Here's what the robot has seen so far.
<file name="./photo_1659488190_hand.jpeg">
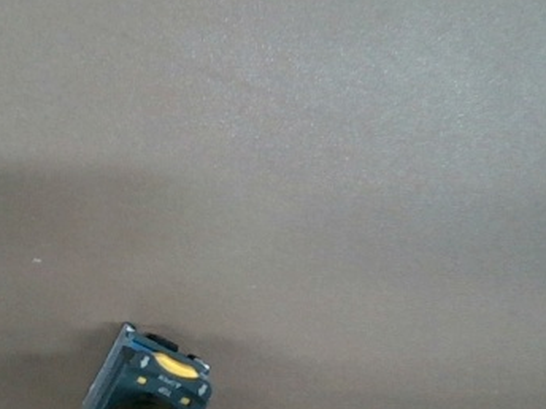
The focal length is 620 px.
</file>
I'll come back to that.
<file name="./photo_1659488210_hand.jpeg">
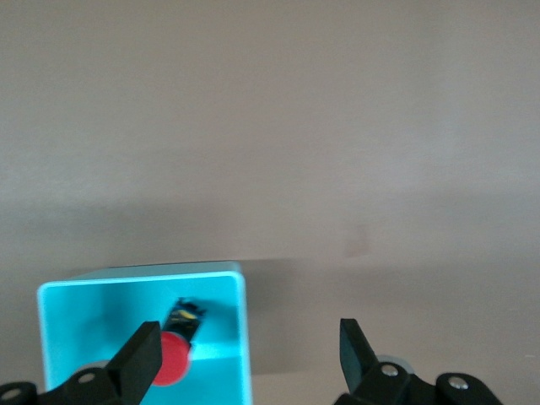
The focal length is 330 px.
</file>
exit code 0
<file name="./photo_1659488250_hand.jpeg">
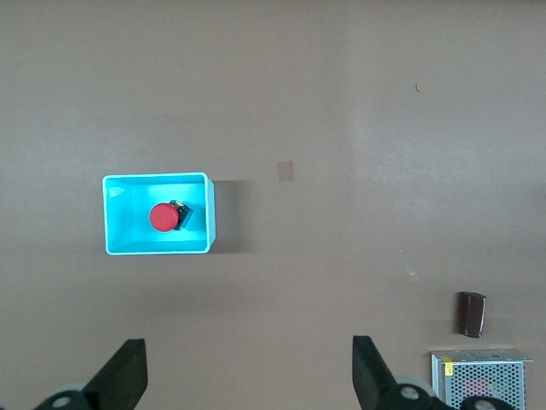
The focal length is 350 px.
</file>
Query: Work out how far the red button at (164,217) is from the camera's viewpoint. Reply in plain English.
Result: I'd estimate 45.4 cm.
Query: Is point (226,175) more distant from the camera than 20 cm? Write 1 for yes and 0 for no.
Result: 1
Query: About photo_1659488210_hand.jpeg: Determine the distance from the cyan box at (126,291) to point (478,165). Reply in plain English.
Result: Around 34.5 cm.
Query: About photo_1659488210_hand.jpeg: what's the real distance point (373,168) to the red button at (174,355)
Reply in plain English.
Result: It comes to 22.4 cm.
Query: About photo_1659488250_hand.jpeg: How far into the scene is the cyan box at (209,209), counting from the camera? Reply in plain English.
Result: 48.0 cm or so.
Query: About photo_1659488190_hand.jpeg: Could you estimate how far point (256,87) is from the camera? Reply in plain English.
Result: I'd say 19.9 cm.
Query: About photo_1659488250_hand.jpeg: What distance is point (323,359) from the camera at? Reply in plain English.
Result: 52.9 cm, roughly.
